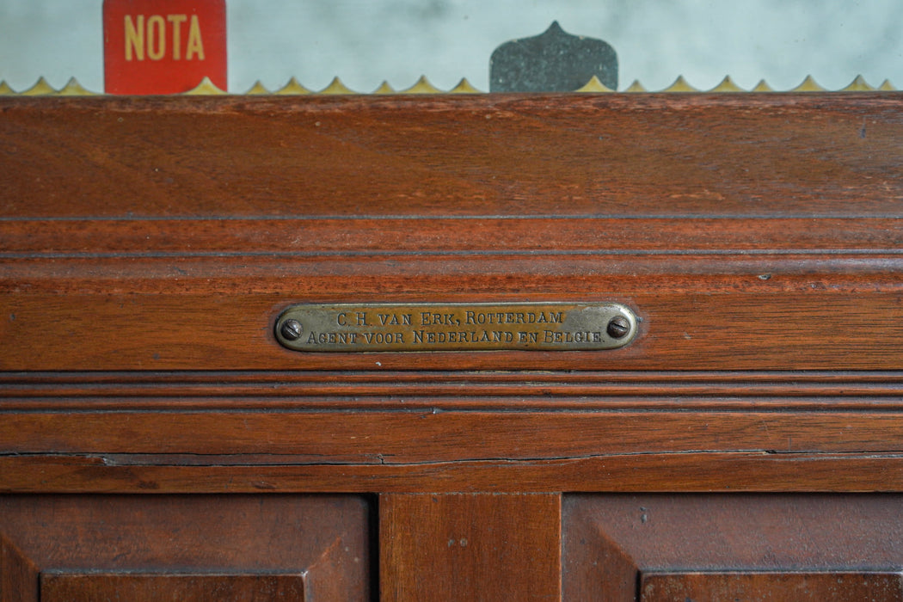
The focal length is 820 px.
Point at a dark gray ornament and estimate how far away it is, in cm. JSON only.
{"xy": [552, 63], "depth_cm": 23.6}
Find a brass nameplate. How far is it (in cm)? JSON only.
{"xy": [457, 328], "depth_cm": 21.4}
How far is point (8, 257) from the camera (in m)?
0.216
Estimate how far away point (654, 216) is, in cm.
21.6
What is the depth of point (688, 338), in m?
0.216
